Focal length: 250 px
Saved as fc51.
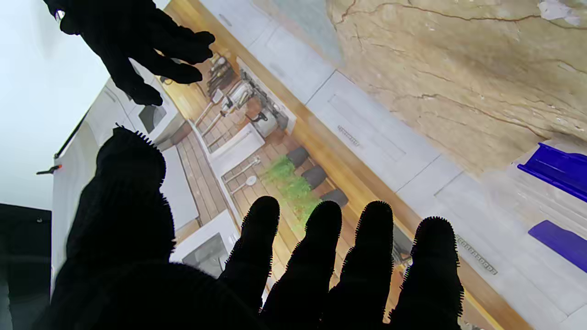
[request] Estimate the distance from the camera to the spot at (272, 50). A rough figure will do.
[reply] Somewhere near 32 inches.
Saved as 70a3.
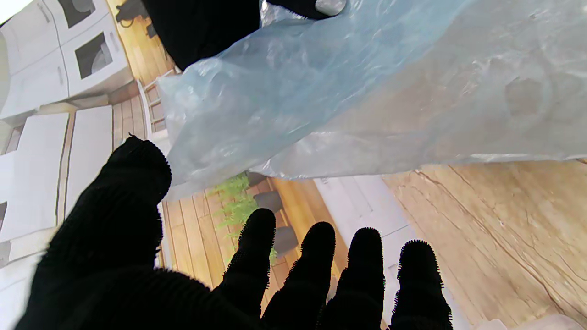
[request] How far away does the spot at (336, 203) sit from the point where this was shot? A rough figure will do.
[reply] Looks like 20 inches.
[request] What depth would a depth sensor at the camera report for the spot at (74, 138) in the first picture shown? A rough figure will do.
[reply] It's 49 inches away.
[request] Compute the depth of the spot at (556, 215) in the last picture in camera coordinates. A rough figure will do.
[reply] Close to 6 inches.
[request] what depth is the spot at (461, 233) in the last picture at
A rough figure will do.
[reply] About 11 inches.
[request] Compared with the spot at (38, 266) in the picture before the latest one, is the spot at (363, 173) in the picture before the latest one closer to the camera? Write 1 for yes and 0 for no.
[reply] 1
